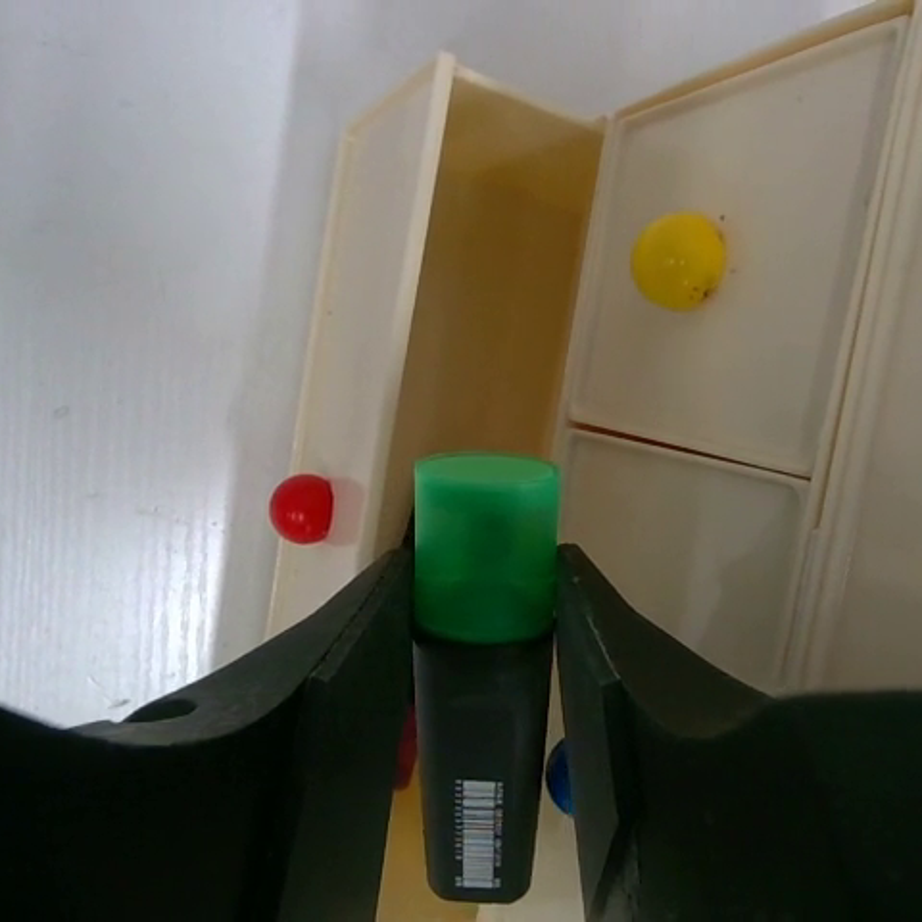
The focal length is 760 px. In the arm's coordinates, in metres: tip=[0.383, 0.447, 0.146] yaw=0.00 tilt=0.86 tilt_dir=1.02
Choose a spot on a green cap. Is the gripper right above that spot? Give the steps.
Green cap: pixel (485, 548)
Going straight down, the gripper lands at: (484, 564)
Gap right in the image ≈ -0.010 m
Gap up in the image ≈ 0.009 m
Image right, in the arm's axes = (cos(yaw), sin(yaw)) = (cos(0.00), sin(0.00)) = (1.000, 0.000)
Image up, in the arm's axes = (-sin(yaw), cos(yaw)) = (0.000, 1.000)
Move = gap right * image right + gap up * image up = -0.010 * (1.000, 0.000) + 0.009 * (0.000, 1.000) = (-0.010, 0.009) m
New position = tip + move = (0.383, 0.447) + (-0.010, 0.009) = (0.373, 0.456) m
Length of the move = sqrt((-0.010)^2 + 0.009^2) = 0.013 m
Lined up (within 0.02 m)? 0.013 < 0.02, so yes
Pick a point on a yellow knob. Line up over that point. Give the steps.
Yellow knob: pixel (679, 260)
Going straight down, the gripper lands at: (484, 564)
Gap right in the image ≈ 0.038 m
Gap up in the image ≈ 0.058 m
Image right, in the arm's axes = (cos(yaw), sin(yaw)) = (cos(0.00), sin(0.00)) = (1.000, 0.000)
Image up, in the arm's axes = (-sin(yaw), cos(yaw)) = (0.000, 1.000)
Move = gap right * image right + gap up * image up = 0.038 * (1.000, 0.000) + 0.058 * (0.000, 1.000) = (0.038, 0.058) m
New position = tip + move = (0.383, 0.447) + (0.038, 0.058) = (0.421, 0.505) m
Length of the move = sqrt(0.038^2 + 0.058^2) = 0.069 m
Lined up before moving (within 0.02 m)? 0.069 >= 0.02, so no
